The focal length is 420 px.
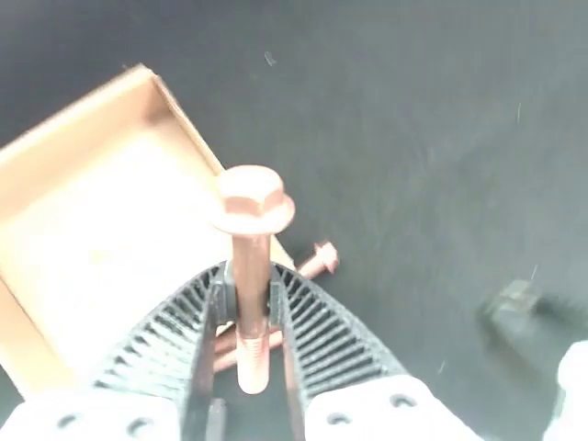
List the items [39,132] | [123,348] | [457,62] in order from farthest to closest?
1. [457,62]
2. [39,132]
3. [123,348]

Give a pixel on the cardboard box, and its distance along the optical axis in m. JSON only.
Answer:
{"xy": [74, 120], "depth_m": 0.234}

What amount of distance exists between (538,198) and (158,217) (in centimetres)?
25.1

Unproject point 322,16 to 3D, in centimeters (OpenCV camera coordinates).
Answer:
(2.6, -14.1, 29.8)

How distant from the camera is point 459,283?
269 millimetres

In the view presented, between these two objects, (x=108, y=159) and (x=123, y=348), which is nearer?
(x=123, y=348)

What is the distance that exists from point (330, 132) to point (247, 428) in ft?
0.633

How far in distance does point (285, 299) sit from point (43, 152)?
0.202 m

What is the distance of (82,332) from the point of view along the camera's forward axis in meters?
0.252

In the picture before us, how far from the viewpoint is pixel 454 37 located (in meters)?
0.299

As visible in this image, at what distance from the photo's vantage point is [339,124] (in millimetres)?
285

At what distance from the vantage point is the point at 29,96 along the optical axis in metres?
0.279

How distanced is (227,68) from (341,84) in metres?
0.079

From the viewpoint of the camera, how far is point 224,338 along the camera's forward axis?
0.822ft

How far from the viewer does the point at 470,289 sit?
269 millimetres

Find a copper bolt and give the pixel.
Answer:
[253, 207]

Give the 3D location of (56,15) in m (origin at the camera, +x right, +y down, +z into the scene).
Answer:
(-0.159, -0.138, 0.290)

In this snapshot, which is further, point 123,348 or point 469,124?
point 469,124

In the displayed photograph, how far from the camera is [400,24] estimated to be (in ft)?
0.981
